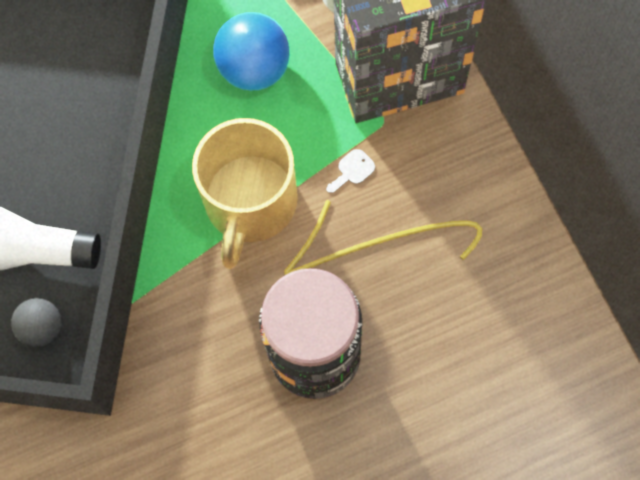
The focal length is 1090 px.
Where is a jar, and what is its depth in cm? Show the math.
Pixel: (312, 333)
Edge pixels: (261, 334), (361, 334)
Size in pixels = 361 - 261 = 100 px
True size: about 7.3 cm
Distance = focal length * true size / size in pixels = 1090 * 7.3 / 100 = 79.6 cm
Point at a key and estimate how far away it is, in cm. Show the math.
Pixel: (353, 169)
Edge pixels: (340, 164), (356, 183)
Size in pixels = sqrt((356 - 340)^2 + (183 - 164)^2) = 25 px
True size: about 2.2 cm
Distance = focal length * true size / size in pixels = 1090 * 2.2 / 25 = 95.9 cm
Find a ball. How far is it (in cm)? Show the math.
Pixel: (36, 322)
Edge pixels: (11, 323), (60, 323)
Size in pixels = 60 - 11 = 49 px
True size: about 3.9 cm
Distance = focal length * true size / size in pixels = 1090 * 3.9 / 49 = 86.8 cm
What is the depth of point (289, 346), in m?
0.771
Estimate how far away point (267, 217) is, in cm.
89.1
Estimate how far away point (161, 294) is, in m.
0.927
